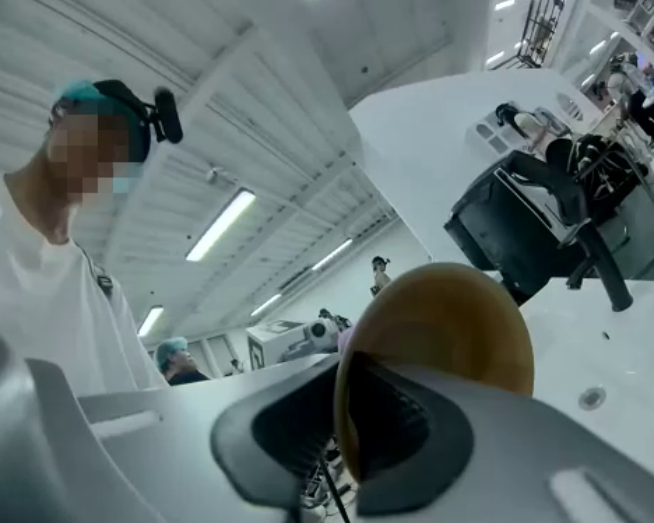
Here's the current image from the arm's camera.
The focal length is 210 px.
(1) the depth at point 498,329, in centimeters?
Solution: 11cm
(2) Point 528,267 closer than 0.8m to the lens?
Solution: no
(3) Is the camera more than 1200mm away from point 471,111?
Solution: yes
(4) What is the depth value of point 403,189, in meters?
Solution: 1.94m
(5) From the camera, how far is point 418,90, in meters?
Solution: 2.60m
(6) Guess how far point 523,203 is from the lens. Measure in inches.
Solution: 42in
